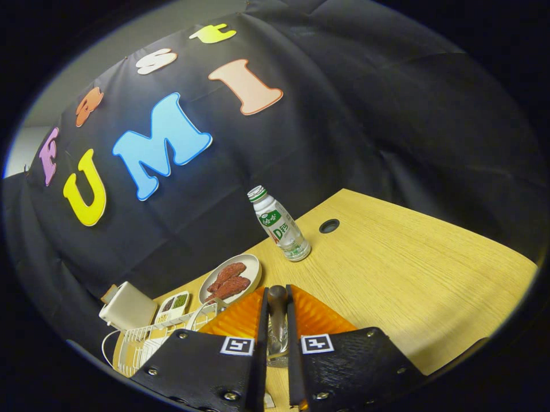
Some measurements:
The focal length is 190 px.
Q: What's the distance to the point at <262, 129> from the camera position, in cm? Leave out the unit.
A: 56.8
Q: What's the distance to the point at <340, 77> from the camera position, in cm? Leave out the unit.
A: 45.3
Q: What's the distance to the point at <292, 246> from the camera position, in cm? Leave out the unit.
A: 38.1
